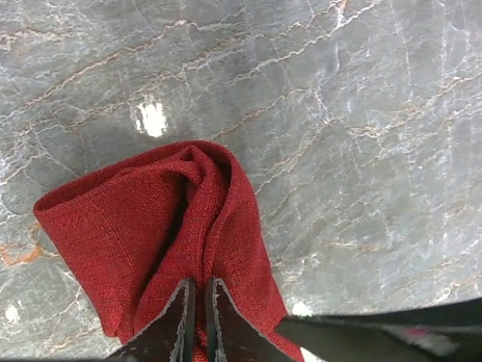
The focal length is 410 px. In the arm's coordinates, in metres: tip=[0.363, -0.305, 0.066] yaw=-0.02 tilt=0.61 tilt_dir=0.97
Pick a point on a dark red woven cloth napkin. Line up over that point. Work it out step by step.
Dark red woven cloth napkin: at (170, 209)
Going straight down, the gripper lands at: (162, 237)
Error right in the picture ≈ -0.003 m
Error up in the picture ≈ 0.024 m
Picture right, in the arm's axes = (cos(yaw), sin(yaw)) = (cos(-0.02), sin(-0.02)) = (1.000, -0.020)
Picture up, in the arm's axes = (-sin(yaw), cos(yaw)) = (0.020, 1.000)
Move = error right * picture right + error up * picture up = -0.003 * (1.000, -0.020) + 0.024 * (0.020, 1.000) = (-0.003, 0.024) m
Target = tip + move = (0.363, -0.305) + (-0.003, 0.024) = (0.360, -0.281) m
Length of the move = sqrt((-0.003)^2 + 0.024^2) = 0.024 m
Lined up to begin with (within 0.02 m)? 0.024 >= 0.02, so no
